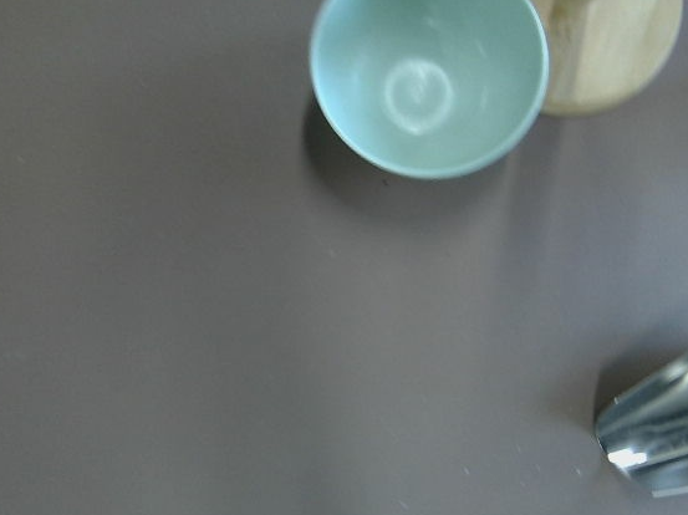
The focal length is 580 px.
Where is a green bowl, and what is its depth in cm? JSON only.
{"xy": [428, 74], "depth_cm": 37.2}
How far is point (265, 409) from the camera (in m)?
0.374
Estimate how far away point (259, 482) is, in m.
0.374
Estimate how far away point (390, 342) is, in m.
0.378
